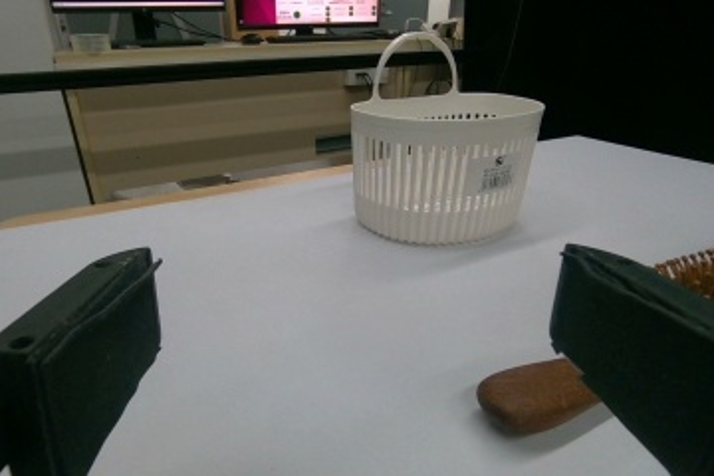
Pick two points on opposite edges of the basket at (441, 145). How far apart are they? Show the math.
Physical size ~ 14.3 cm
Edge pixels: (352, 121), (529, 166)
Size in the image = sqrt((529 - 352)**2 + (166 - 121)**2) = 183 px
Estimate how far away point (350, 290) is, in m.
0.292
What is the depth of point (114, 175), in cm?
139.1
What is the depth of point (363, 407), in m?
0.201
